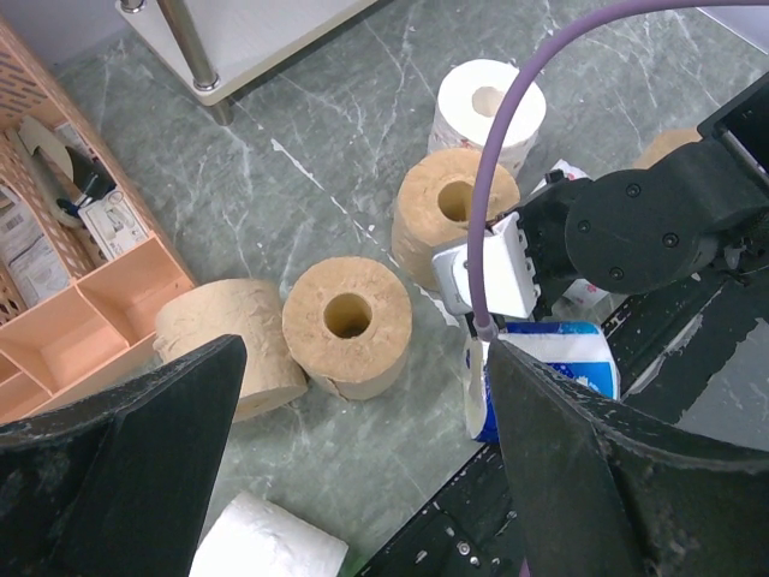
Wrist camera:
(1) A point further along the ray from the plain white roll at (257, 537) past the printed roll at (474, 89) lies on which side of the printed roll at (474, 89), left or right? Answer in JSON.
Solution: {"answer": "right"}
(2) Which direction, left or right from the camera's perspective, does the tan roll at (349, 307) travel if someone pushes it directly away from the printed roll at (474, 89)? Answer in JSON.
Solution: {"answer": "left"}
(3) If y grows downward from the top of the photo, does the plain white roll at (257, 537) have a bigger y than the printed roll at (474, 89)? Answer in JSON.
Solution: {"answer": "yes"}
